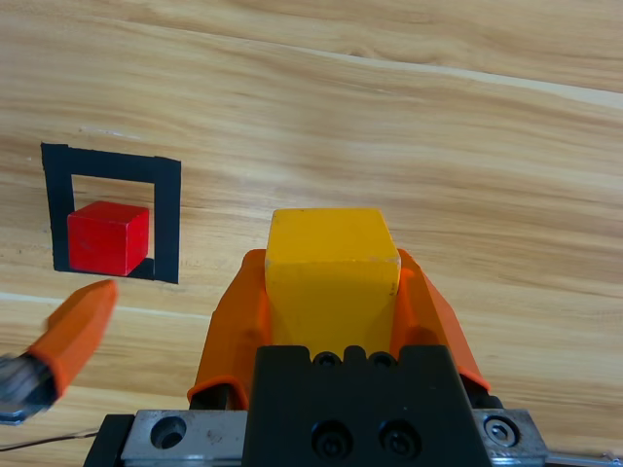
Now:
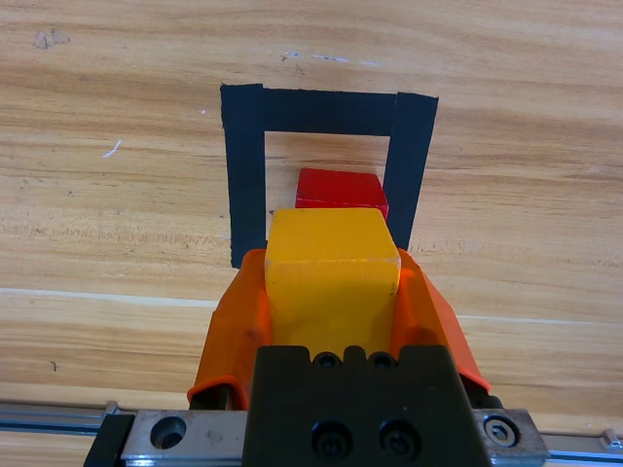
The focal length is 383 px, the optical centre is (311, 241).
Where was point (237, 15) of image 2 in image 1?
[49, 102]
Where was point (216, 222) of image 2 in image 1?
[41, 235]
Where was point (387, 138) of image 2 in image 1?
[152, 184]
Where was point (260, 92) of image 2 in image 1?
[66, 149]
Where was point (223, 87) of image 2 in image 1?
[42, 144]
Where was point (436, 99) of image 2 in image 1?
[179, 162]
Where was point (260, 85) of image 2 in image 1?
[66, 145]
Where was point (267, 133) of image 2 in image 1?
[73, 176]
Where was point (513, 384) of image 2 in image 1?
hidden
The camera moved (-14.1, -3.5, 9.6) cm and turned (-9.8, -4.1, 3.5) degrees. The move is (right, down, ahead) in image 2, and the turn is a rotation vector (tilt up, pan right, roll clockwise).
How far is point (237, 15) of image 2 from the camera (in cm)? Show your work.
Same point in image 1: (49, 102)
Lens distortion: small
Corrected for the turn = (49, 102) rotated by (9.8, 4.1, -3.5) degrees = (60, 48)
Parallax in x = 60 - 237 = -177 px
Pixels from centre = 60 - 311 = -251 px
Depth = (focal length · move right - pixels from centre · move ahead) / parallax = (383 · (-14.1) - (-251) · 9.6) / (-177) = (-5400.3 - (-2409.6)) / (-177) = -2990.7 / (-177) = 16.9 cm
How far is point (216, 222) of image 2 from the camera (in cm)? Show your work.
Same point in image 1: (41, 235)
Lens distortion: small
Corrected for the turn = (41, 235) rotated by (9.8, 4.1, -3.5) degrees = (75, 186)
Parallax in x = 75 - 216 = -141 px
Pixels from centre = 75 - 311 = -236 px
Depth = (focal length · move right - pixels from centre · move ahead) / parallax = (383 · (-14.1) - (-236) · 9.6) / (-141) = (-5400.3 - (-2265.6)) / (-141) = -3134.7 / (-141) = 22.2 cm
